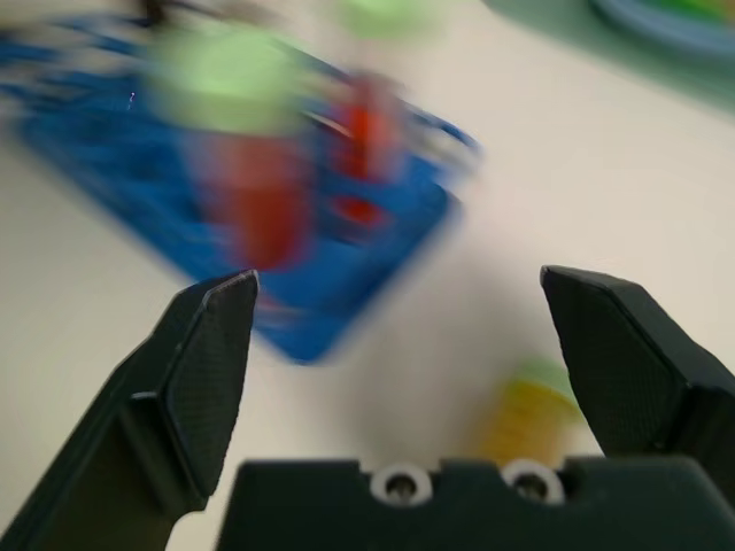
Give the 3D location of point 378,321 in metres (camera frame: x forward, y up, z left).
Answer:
(0.207, -0.021, -0.007)

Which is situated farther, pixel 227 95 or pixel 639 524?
pixel 227 95

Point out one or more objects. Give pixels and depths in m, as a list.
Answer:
- tube [527,416]: 0.166 m

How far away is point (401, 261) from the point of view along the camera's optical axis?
21.2 centimetres

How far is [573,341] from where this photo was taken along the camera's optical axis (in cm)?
9.2

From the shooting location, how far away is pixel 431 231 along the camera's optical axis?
0.730 ft

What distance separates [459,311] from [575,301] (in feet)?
0.402

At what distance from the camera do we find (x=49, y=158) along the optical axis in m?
0.236

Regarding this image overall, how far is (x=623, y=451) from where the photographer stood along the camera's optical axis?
0.241 feet

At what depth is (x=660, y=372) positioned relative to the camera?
0.065m

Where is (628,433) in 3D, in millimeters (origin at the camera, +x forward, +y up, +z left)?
(72, -25, -42)

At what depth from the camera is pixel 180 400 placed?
6.4 centimetres

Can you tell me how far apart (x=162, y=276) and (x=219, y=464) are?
6.07 inches

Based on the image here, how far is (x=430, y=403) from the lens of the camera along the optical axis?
0.184m

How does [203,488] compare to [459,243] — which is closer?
[203,488]

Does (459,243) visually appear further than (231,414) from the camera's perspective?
Yes

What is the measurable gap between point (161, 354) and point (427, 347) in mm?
148

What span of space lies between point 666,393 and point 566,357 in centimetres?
3.2
